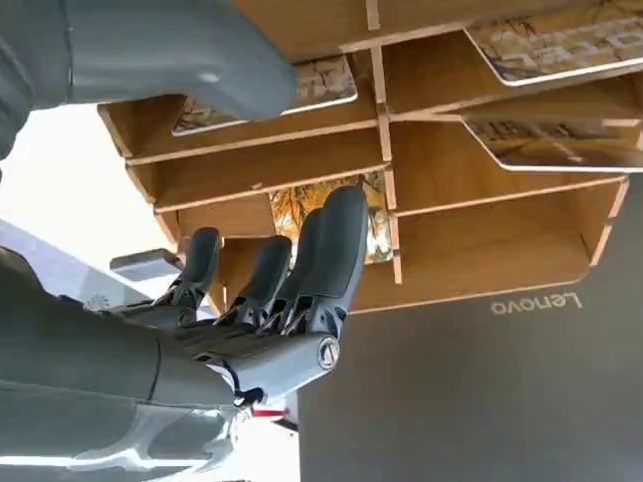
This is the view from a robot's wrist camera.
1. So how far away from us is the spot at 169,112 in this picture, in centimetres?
17.8cm.
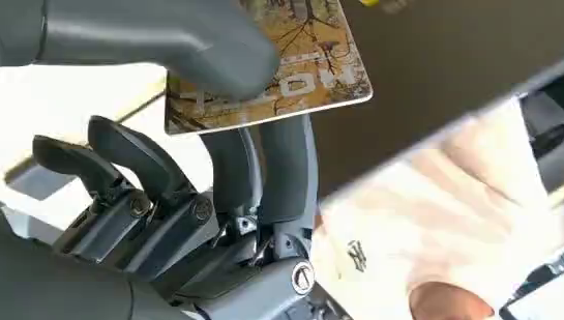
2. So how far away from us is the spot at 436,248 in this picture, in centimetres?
81.1cm.
